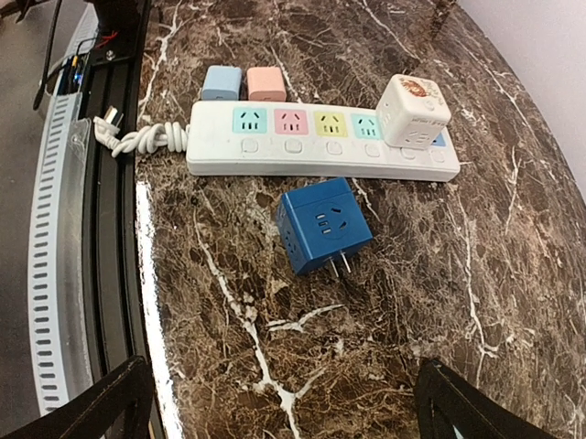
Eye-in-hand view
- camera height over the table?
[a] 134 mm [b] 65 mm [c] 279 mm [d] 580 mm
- c
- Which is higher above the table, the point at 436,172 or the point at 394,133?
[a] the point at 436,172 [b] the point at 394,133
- b
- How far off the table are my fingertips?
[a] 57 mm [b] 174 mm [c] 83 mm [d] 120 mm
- b
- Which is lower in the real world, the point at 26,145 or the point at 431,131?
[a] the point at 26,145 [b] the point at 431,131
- a
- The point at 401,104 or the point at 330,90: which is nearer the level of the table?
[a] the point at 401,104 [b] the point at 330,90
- b
